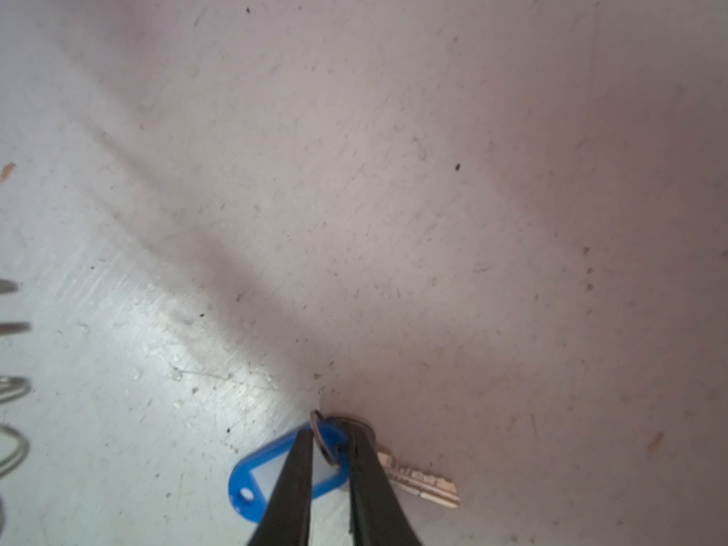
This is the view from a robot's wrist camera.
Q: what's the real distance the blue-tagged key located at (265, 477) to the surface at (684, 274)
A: 15.5 cm.
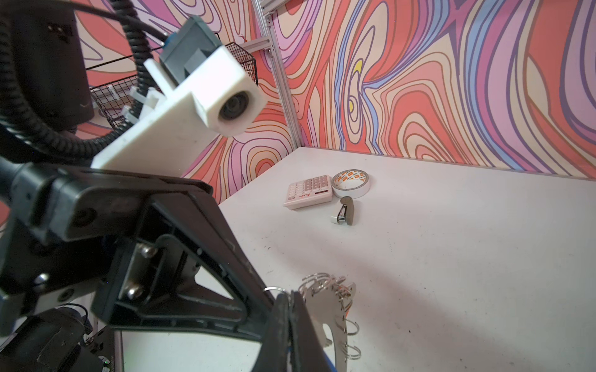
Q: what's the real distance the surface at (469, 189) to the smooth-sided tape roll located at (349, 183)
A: 23.1 cm.
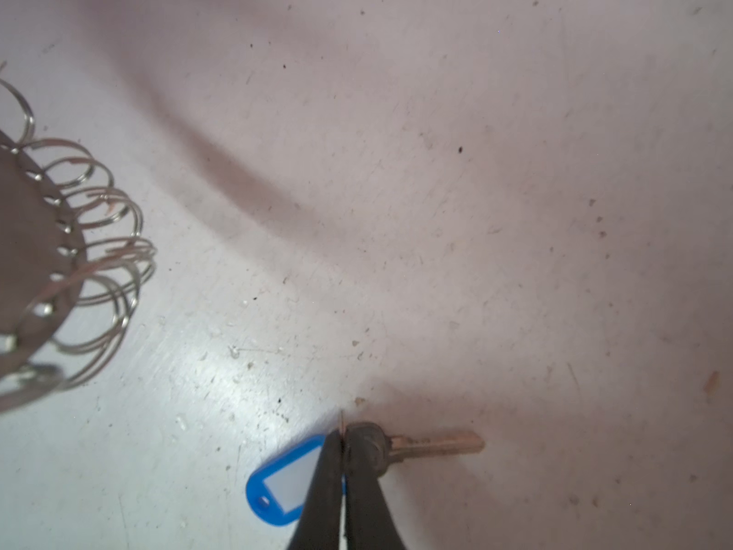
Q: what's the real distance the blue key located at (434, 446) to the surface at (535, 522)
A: 3.8 cm.
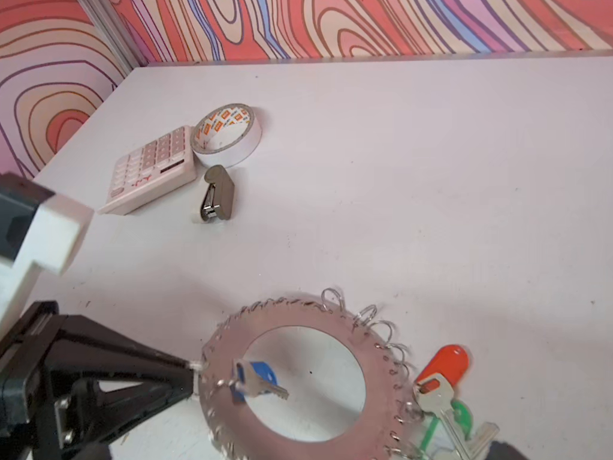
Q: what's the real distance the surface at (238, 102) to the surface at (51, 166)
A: 33.3 cm.
